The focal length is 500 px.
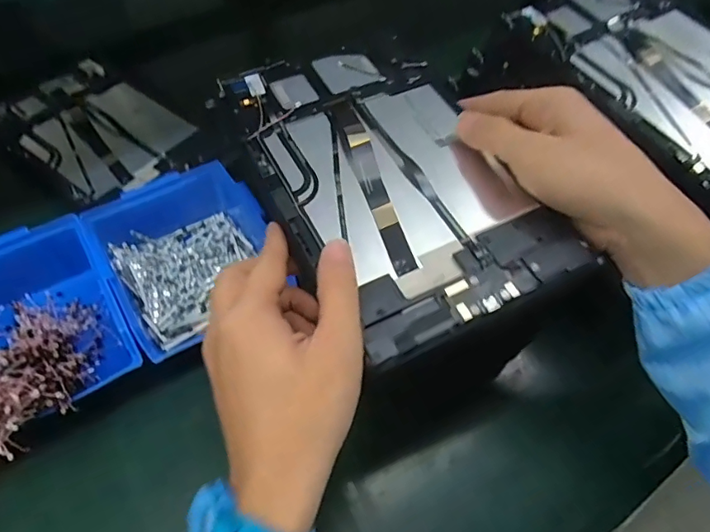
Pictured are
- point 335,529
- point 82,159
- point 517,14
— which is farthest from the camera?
point 82,159

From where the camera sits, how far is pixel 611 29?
0.403 m

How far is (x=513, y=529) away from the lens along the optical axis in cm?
34.8

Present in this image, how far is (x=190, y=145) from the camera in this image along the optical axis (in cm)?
51.3

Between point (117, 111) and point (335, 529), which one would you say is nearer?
point (335, 529)

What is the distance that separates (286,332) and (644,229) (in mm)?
199

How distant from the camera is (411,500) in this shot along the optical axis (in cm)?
35.4

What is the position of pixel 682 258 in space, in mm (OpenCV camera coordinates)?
(176, -4, 271)

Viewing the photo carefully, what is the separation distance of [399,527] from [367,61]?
0.335m

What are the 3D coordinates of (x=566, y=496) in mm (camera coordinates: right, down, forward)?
(152, 165, 361)

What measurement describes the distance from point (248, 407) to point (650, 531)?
1.178 metres

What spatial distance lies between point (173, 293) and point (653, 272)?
347 mm

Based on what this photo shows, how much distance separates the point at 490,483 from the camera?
36.3cm

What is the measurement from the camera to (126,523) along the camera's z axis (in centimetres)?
34.8

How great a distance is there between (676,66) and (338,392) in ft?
1.188

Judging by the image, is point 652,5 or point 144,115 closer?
point 652,5

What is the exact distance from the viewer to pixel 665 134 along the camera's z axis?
1.130 feet

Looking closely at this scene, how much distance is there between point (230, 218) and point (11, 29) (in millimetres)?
998

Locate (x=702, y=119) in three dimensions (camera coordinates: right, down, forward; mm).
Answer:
(244, -103, 354)

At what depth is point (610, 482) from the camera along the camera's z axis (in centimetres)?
36.9

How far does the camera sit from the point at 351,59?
379 mm

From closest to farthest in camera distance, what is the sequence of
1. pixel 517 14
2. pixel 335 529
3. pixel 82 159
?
pixel 335 529
pixel 517 14
pixel 82 159

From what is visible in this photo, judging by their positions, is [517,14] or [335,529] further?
[517,14]
